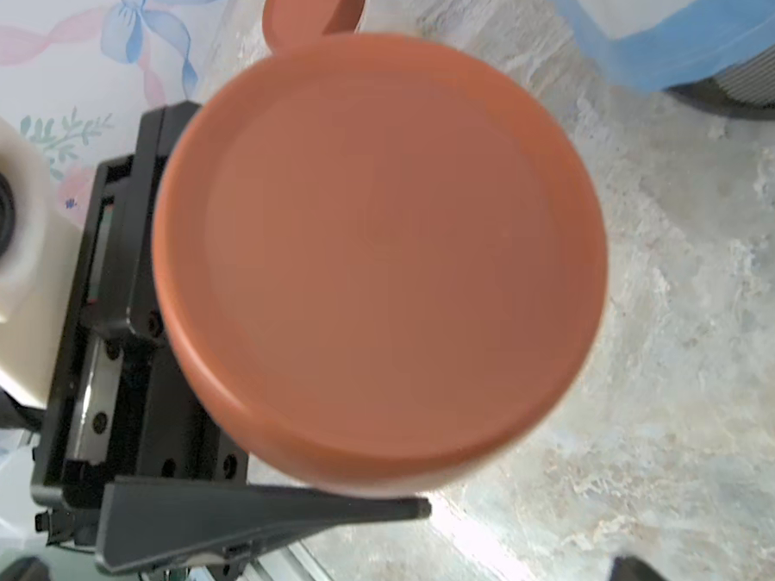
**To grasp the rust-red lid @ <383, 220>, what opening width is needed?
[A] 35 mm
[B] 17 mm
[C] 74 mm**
C

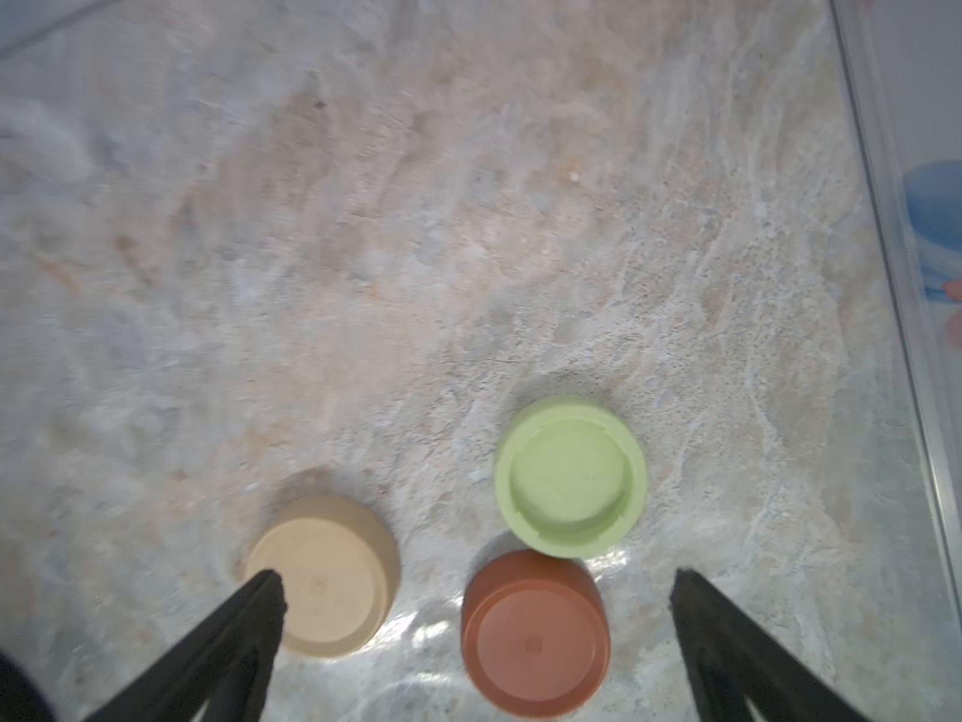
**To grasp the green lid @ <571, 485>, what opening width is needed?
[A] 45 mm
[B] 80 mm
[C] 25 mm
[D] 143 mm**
B

